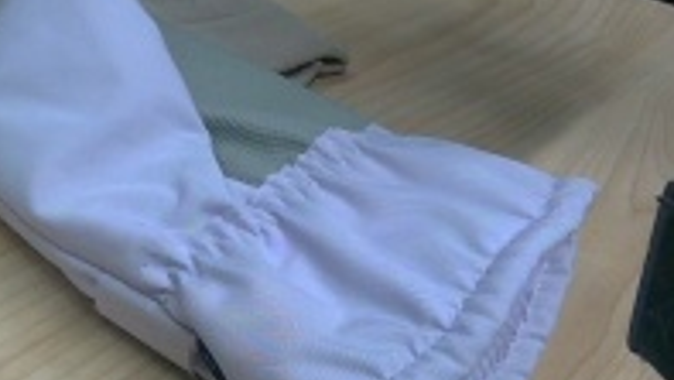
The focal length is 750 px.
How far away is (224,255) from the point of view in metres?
0.155

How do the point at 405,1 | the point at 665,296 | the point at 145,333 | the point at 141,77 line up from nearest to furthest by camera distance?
the point at 665,296 < the point at 145,333 < the point at 141,77 < the point at 405,1

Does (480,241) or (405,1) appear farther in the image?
(405,1)

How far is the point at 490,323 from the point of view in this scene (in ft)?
0.471

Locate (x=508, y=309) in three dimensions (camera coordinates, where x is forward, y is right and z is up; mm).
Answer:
(151, 32, -23)

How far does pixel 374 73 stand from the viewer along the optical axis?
30.8 centimetres

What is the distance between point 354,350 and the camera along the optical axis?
131 mm

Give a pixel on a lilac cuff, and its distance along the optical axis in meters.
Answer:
(169,148), 0.179 meters

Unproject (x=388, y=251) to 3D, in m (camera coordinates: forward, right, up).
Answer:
(0.163, 0.010, -0.013)

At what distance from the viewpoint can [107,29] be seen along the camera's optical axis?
185 mm

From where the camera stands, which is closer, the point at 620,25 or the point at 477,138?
the point at 477,138

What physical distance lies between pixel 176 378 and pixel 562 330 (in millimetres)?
102

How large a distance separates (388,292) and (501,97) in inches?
7.15

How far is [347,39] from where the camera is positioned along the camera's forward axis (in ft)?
1.085

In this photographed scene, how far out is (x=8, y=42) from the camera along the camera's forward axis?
18.1 centimetres

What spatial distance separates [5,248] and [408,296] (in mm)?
103

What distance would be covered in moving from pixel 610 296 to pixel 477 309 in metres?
0.088

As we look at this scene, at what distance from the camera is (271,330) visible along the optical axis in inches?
5.28
